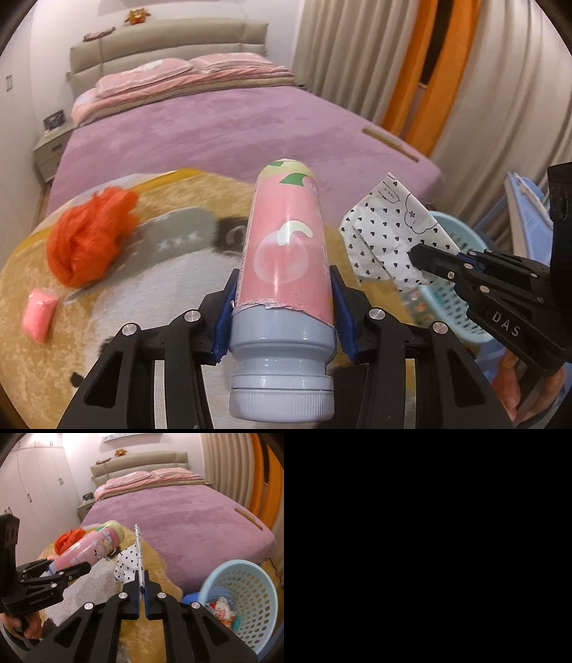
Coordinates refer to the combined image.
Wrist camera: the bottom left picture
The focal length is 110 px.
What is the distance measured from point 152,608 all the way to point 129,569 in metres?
0.09

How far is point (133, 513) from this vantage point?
82.9 centimetres

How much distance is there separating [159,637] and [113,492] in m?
1.56

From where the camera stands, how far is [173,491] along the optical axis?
113.1 centimetres

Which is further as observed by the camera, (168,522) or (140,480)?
(140,480)

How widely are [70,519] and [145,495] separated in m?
1.39

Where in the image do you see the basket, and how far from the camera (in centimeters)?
[222,573], 20.2 centimeters

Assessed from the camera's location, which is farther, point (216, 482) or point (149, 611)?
point (216, 482)

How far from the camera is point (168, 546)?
515mm

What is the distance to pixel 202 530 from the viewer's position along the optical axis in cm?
56.1

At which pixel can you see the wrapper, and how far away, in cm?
[133,560], 15.2 cm

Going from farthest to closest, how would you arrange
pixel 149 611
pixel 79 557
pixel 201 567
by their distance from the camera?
pixel 201 567
pixel 79 557
pixel 149 611

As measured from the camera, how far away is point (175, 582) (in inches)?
15.49

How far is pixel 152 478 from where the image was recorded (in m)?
1.31

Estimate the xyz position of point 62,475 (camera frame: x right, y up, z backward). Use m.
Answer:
(-1.463, 1.341, -1.262)

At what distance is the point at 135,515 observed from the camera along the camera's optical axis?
80.0 centimetres

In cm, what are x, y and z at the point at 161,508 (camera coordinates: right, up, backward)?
(15.4, 31.5, -81.9)

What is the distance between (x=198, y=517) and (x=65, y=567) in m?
0.77

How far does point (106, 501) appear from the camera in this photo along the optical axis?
126.6cm
